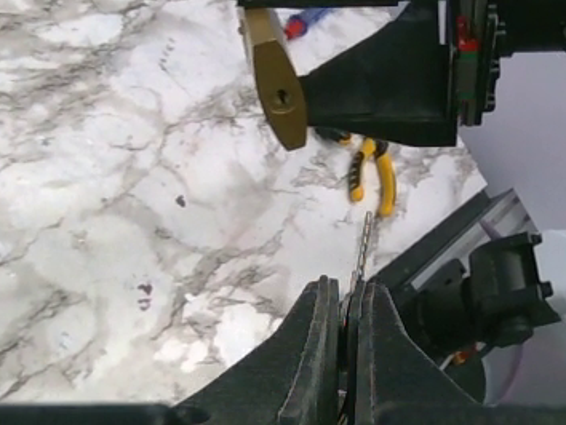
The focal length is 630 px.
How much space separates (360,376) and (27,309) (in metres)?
0.35

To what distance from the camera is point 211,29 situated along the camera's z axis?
23.50 inches

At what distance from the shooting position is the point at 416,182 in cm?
71.1

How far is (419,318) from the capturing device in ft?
1.96

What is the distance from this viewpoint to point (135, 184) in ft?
1.58

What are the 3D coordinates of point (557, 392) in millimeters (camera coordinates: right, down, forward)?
(334, 220, 722)

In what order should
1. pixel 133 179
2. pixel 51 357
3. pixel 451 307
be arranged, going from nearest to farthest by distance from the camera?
pixel 51 357 → pixel 133 179 → pixel 451 307

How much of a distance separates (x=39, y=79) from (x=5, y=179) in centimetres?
8.5

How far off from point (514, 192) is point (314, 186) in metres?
0.37

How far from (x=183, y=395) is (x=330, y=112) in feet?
0.82

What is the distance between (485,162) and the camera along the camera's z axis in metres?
0.84

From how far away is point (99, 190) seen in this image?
1.512 ft

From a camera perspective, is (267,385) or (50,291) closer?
(267,385)

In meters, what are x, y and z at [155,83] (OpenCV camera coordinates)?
(-0.101, -0.104, 0.530)

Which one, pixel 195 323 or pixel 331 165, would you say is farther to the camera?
pixel 331 165

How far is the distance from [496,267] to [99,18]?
0.39 metres

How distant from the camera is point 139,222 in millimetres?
471

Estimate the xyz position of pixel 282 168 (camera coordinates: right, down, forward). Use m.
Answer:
(0.001, -0.040, 0.582)

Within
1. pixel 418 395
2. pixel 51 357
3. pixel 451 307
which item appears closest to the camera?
pixel 418 395

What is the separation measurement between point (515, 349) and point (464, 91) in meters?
0.54

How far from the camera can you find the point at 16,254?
0.41m

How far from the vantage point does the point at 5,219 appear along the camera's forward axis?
414mm

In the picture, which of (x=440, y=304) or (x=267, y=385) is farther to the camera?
(x=440, y=304)
